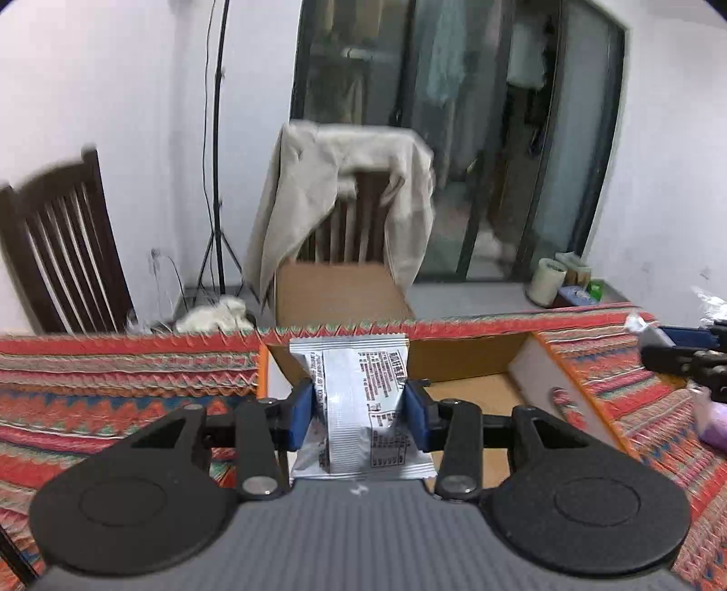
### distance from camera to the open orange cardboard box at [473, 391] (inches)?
15.2 in

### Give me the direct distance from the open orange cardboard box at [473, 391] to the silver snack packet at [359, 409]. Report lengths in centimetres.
29.3 cm

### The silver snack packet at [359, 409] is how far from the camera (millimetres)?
133 mm

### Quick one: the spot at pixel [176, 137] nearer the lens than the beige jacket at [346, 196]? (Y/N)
N

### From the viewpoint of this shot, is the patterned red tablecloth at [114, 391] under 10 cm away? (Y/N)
N

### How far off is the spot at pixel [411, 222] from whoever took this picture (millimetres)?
1087 mm

